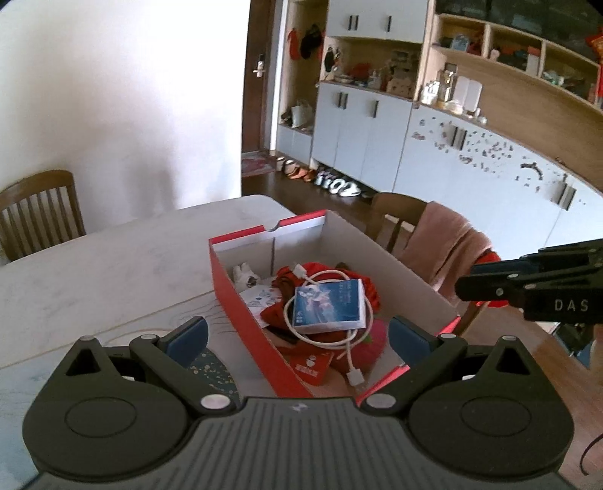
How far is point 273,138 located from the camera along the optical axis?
3.09 meters

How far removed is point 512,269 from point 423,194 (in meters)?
1.97

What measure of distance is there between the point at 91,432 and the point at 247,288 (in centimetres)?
38.9

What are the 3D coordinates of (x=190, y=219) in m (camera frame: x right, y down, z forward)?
(-0.247, -0.074, 0.612)

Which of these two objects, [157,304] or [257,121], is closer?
[157,304]

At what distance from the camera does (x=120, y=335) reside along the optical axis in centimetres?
34.9

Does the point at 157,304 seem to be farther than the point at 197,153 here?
No

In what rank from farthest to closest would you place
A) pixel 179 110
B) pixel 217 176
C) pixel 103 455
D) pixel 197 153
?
pixel 217 176
pixel 197 153
pixel 179 110
pixel 103 455

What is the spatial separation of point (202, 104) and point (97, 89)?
0.51 metres

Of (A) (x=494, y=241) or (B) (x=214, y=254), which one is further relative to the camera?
(A) (x=494, y=241)

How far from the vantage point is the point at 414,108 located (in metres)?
1.72

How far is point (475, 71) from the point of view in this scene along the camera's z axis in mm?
1441

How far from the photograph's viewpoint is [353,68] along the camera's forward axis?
228.3 cm

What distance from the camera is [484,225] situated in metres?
1.60

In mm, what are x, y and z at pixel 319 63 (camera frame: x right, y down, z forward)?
(206, -1898, 2394)

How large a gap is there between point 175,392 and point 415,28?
2.24 metres

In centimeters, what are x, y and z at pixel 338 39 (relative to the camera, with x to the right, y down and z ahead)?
(36.4, -197.1, 206.5)

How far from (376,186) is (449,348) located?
2330 mm

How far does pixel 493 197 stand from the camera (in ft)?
4.87

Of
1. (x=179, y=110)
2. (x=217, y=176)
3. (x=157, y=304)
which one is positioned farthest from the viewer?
(x=217, y=176)

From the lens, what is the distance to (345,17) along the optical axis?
175.1 centimetres

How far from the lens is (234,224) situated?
614 mm

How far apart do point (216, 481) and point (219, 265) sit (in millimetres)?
330
